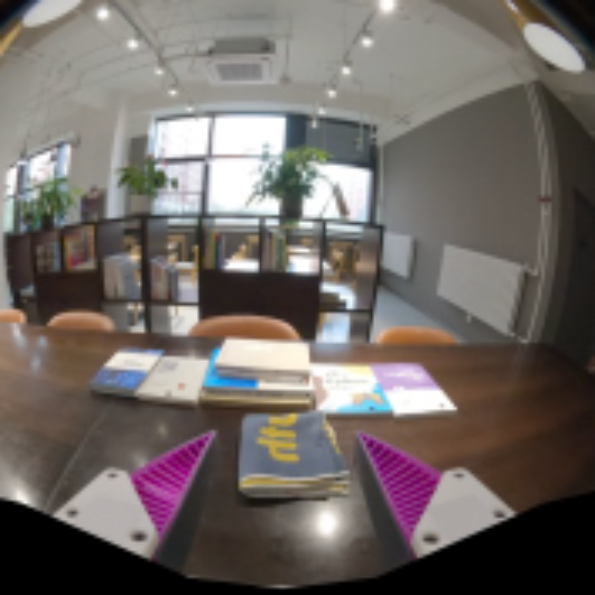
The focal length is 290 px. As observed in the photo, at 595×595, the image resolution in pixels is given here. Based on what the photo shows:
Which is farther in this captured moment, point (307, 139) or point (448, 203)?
point (307, 139)

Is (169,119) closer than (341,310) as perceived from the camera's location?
No

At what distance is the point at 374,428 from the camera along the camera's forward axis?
0.60 meters

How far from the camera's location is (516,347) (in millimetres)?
1119

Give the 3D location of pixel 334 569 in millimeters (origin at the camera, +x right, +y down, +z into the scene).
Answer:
(58, 370, 266)

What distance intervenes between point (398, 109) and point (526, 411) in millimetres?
5636

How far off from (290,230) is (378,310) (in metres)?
2.30

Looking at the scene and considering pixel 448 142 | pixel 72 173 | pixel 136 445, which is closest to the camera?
pixel 136 445

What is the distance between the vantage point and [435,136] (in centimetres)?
354.6

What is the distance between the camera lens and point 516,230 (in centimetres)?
224.5

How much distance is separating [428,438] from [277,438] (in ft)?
1.13

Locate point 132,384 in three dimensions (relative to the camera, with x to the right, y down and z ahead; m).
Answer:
(-0.404, 0.208, 0.618)

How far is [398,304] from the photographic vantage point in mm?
4687

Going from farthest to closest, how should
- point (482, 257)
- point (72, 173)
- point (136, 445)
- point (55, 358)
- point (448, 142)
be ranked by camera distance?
point (72, 173) > point (448, 142) > point (482, 257) > point (55, 358) > point (136, 445)

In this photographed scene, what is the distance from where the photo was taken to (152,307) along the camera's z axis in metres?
1.80

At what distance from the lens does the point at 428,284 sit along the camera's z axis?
4088mm

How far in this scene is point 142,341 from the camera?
0.93 meters

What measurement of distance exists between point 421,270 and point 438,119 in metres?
2.42

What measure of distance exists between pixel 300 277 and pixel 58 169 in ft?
22.80

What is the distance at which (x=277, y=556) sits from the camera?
28.8cm

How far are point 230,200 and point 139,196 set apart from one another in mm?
4451

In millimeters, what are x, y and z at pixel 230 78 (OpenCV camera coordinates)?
(-831, -2938, 3003)

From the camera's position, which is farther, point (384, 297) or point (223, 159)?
point (223, 159)
